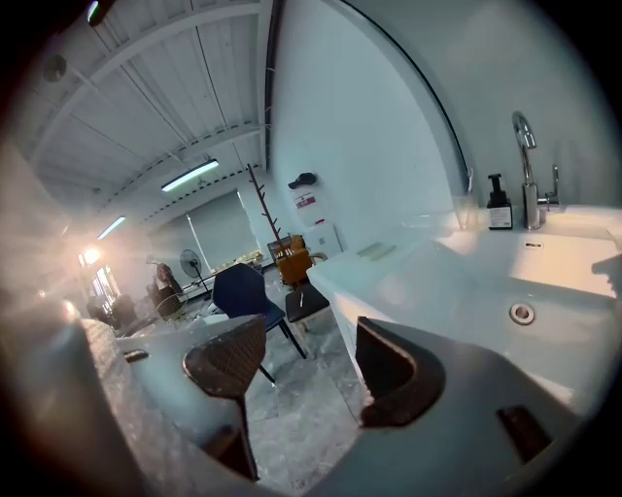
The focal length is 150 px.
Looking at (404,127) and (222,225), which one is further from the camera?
(222,225)

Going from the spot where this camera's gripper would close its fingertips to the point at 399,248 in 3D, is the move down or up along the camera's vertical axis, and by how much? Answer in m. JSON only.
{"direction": "up", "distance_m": 0.049}

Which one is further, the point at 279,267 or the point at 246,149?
the point at 246,149

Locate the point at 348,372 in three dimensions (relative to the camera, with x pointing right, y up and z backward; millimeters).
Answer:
(248, -827, -769)

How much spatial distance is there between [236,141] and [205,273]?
3736 millimetres

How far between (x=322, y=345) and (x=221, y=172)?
4.37 metres

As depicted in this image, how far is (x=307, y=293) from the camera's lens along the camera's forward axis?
1.14 m

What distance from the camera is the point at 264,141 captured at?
2558 millimetres

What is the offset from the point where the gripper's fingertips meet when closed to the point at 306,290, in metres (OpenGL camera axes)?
(-0.026, -0.317, -1.085)

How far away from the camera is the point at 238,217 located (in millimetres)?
4007

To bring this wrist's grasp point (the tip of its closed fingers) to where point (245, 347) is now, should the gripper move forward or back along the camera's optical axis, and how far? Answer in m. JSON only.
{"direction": "back", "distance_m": 0.027}

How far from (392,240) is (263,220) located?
4.20 m

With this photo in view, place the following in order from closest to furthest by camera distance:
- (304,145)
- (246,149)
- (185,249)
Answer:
(304,145) < (246,149) < (185,249)

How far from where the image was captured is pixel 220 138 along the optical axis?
6.456 ft

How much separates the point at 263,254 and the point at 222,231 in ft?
4.72

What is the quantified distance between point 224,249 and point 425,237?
4646mm

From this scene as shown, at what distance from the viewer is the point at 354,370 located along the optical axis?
76.9cm

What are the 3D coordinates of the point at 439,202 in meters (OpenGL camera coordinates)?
(0.482, 0.166, -0.427)

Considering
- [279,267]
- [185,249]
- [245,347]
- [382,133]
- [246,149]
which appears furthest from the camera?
[185,249]

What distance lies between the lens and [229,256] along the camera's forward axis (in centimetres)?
407.9

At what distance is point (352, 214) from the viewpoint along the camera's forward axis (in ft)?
3.47

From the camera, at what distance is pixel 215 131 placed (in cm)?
184.4

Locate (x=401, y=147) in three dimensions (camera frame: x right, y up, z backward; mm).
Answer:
(372, 408, -470)

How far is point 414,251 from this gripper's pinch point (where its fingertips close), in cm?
42.2

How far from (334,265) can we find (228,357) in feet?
1.34

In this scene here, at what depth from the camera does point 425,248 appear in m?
0.37

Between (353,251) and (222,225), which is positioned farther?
(222,225)
